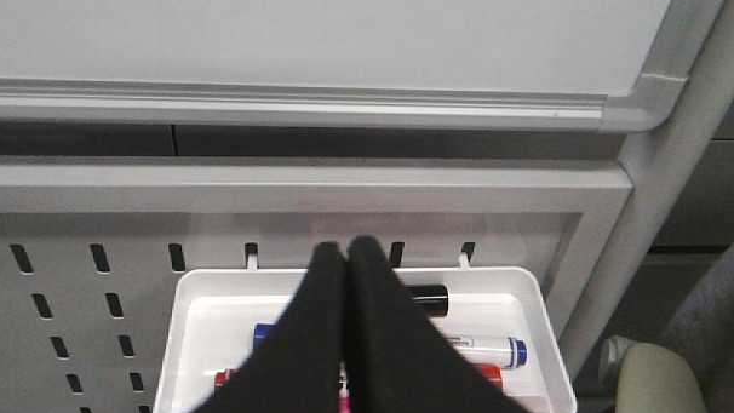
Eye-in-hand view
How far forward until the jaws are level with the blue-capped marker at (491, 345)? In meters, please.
Approximately 0.149 m.
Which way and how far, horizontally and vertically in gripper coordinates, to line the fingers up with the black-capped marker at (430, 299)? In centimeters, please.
Go 4.6 cm to the right and 13.7 cm down.
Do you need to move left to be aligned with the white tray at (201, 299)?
Yes.
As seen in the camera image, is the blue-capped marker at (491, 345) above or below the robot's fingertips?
In the camera image, the blue-capped marker at (491, 345) is below the robot's fingertips.
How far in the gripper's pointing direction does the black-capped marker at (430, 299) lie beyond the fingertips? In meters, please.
Close to 0.176 m.
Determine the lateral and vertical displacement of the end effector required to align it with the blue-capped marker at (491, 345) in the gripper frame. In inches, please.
Aligning the claw with the blue-capped marker at (491, 345) in gripper coordinates takes 2.9 in to the right and 5.7 in down.
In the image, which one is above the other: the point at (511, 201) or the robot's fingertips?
The point at (511, 201) appears above the robot's fingertips in the image.
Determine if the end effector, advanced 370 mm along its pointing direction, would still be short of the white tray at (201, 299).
No.
